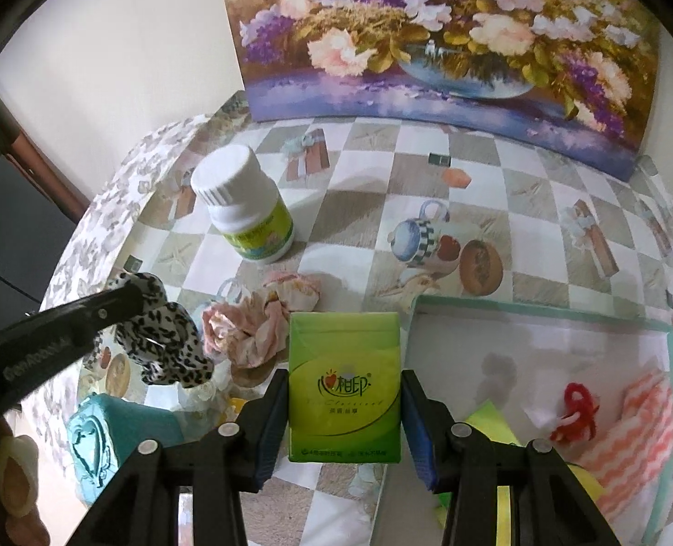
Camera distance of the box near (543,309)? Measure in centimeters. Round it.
16
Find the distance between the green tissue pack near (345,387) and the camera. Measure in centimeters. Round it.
10
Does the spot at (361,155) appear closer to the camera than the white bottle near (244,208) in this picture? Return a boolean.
False
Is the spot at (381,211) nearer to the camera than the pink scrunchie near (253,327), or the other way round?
pink scrunchie near (253,327)
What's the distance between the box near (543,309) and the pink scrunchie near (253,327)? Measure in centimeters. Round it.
22
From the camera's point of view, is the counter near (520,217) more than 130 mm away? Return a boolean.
True
